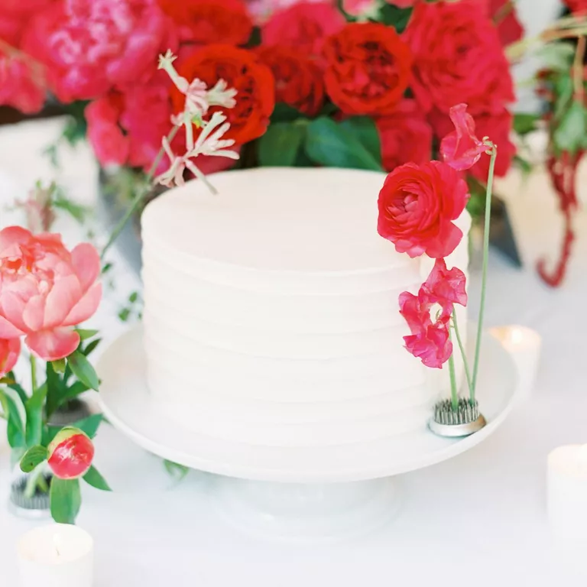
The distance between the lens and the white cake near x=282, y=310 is 0.797 metres.
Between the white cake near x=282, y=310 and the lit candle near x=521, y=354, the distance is 0.280 metres.
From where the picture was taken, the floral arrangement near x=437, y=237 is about 0.780 metres away.
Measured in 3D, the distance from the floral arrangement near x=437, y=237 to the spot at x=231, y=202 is 0.174 metres.
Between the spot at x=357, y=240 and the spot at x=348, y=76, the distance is 0.194 metres.
